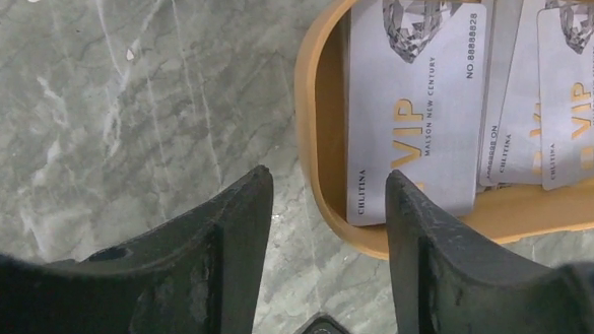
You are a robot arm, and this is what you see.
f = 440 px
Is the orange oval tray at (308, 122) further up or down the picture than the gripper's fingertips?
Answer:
Up.
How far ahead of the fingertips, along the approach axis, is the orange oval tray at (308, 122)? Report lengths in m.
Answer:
Approx. 0.011 m.
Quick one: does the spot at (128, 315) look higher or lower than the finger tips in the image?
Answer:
Lower.
